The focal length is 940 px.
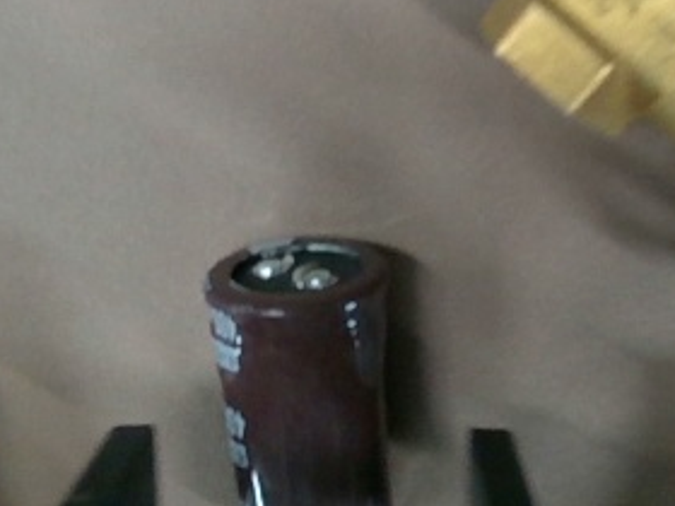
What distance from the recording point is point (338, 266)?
0.498 feet

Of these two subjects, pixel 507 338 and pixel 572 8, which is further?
pixel 507 338

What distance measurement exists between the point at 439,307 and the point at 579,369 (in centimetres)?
2.7

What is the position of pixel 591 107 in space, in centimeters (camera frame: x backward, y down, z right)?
(-12.6, -2.0, 3.5)

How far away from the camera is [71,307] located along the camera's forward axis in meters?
0.179

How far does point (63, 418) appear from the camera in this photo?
189mm

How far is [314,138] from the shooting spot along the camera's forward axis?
0.158 metres

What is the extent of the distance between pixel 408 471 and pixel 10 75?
0.102 meters

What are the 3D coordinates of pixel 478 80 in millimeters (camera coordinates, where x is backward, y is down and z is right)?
(-149, -28, 23)

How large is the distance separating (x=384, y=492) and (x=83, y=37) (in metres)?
0.091

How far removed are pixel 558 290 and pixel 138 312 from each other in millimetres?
76

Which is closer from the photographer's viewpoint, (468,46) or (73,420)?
(468,46)

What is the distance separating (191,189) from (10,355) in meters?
0.052

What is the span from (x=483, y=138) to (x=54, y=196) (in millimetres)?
78

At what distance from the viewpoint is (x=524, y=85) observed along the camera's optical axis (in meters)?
0.149

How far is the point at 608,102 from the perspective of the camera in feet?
0.416

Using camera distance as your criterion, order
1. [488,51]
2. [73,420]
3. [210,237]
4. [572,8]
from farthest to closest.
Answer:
1. [73,420]
2. [210,237]
3. [488,51]
4. [572,8]

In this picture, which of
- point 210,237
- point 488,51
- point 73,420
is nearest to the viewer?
point 488,51

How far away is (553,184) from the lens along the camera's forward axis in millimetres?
154

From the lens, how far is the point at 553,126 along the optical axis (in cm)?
15.0

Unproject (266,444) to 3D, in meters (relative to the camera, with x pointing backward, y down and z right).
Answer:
(-0.144, 0.028, -0.011)

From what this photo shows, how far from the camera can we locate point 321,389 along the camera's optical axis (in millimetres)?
141

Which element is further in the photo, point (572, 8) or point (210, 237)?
point (210, 237)
